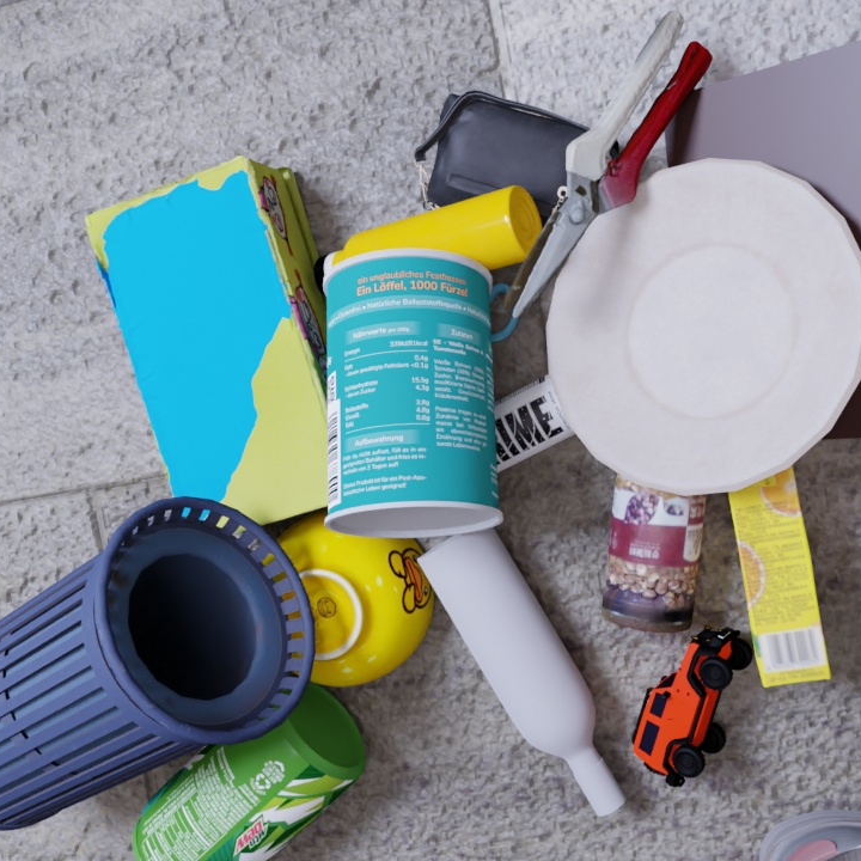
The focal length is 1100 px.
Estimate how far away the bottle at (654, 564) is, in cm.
66.5
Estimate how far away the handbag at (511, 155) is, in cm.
66.4
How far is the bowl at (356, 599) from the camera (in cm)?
70.0
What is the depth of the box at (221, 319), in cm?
69.5
